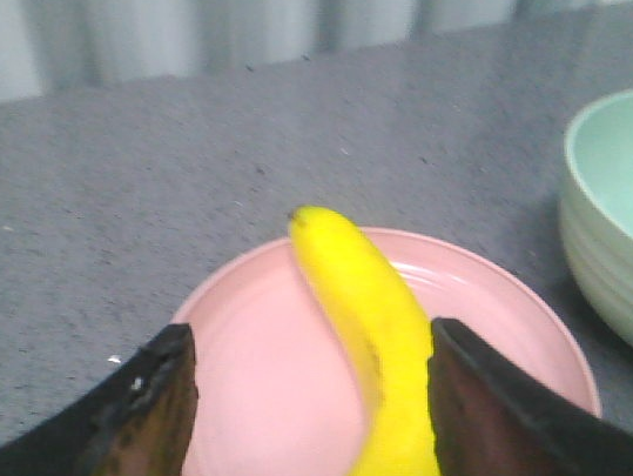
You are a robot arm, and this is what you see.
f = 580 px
Question: the depth at the spot at pixel 374,446?
Answer: 22.7 cm

Question: Tell me the distance from the viewpoint to the spot at pixel 42,225.
Answer: 39.1 cm

Question: Which lies at a shorter distance from the camera: the spot at pixel 29,152 or the spot at pixel 254,362?
Answer: The spot at pixel 254,362

Question: Does the spot at pixel 256,268 fall at a range of less than 10 cm from the camera? Return a boolean.
Answer: False

Question: What's the camera's distance to the spot at pixel 335,169?
Answer: 45.1 cm

Question: How far is the spot at pixel 522,337 from me, looking through this camera?
Answer: 29.5 cm

